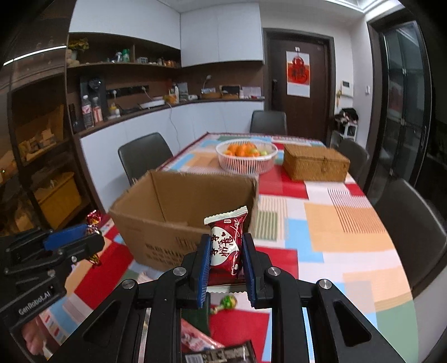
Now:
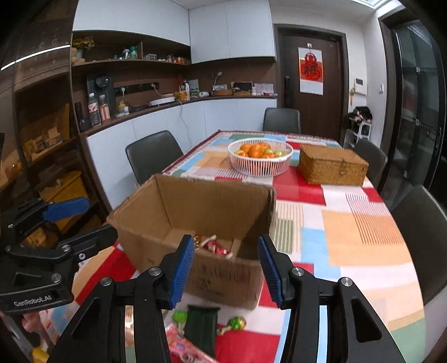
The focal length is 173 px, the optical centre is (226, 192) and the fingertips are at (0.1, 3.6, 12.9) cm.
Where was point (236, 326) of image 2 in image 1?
[228, 304]
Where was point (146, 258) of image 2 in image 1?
[144, 243]
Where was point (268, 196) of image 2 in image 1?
[252, 185]
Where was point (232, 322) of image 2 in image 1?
[224, 301]
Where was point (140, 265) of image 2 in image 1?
[138, 251]
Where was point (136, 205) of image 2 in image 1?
[134, 196]
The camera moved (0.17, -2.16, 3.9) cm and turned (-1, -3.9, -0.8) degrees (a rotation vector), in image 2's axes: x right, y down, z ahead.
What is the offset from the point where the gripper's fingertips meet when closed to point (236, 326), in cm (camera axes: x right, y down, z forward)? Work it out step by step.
Match in image 1: (228, 304)
Lens distortion: too large to triangulate
Depth ≈ 19.5 cm
Right of the camera ≈ 1.5 cm
Down from the camera ≈ 19.5 cm
Offset = (right, down, depth) - fingertips = (1.5, 19.5, 19.5) - (0.1, 3.6, 12.9) = (1.4, 15.9, 6.6) cm
Between the fingers? no
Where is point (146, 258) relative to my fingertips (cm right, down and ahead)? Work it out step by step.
Match in image 1: (144, 243)
Lens distortion: too large to triangulate
Depth ≈ 22.4 cm
Right of the camera ≈ -11.8 cm
Down from the camera ≈ 9.8 cm
Offset = (right, down, depth) - fingertips = (-11.8, 9.8, 22.4) - (0.1, 3.6, 12.9) = (-11.9, 6.2, 9.5) cm
Between the fingers? no
